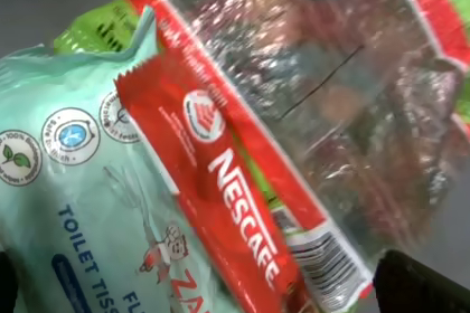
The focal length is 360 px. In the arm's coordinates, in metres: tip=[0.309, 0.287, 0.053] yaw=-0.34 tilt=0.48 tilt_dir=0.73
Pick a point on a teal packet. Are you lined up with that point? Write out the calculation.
Teal packet: pixel (13, 140)
Spot straight below the gripper: (189, 263)
Offset right in the image ≈ -0.045 m
Offset up in the image ≈ 0.034 m
Image right, in the arm's axes = (cos(yaw), sin(yaw)) = (cos(-0.34), sin(-0.34)) = (0.943, -0.333)
Image up, in the arm's axes = (-sin(yaw), cos(yaw)) = (0.333, 0.943)
Move = offset right * image right + offset up * image up = -0.045 * (0.943, -0.333) + 0.034 * (0.333, 0.943) = (-0.031, 0.047) m
Goal = tip + move = (0.309, 0.287) + (-0.031, 0.047) = (0.278, 0.334) m
Distance to move = sqrt((-0.031)^2 + 0.047^2) = 0.056 m
Lined up (within 0.02 m)? 0.056 >= 0.02, so no
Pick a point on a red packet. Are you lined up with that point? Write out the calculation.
Red packet: pixel (182, 125)
Spot straight below the gripper: (189, 263)
Offset right in the image ≈ -0.003 m
Offset up in the image ≈ 0.037 m
Image right, in the arm's axes = (cos(yaw), sin(yaw)) = (cos(-0.34), sin(-0.34)) = (0.943, -0.333)
Image up, in the arm's axes = (-sin(yaw), cos(yaw)) = (0.333, 0.943)
Move = offset right * image right + offset up * image up = -0.003 * (0.943, -0.333) + 0.037 * (0.333, 0.943) = (0.009, 0.036) m
Goal = tip + move = (0.309, 0.287) + (0.009, 0.036) = (0.318, 0.323) m
Distance to move = sqrt(0.009^2 + 0.036^2) = 0.037 m
Lined up (within 0.02 m)? 0.037 >= 0.02, so no
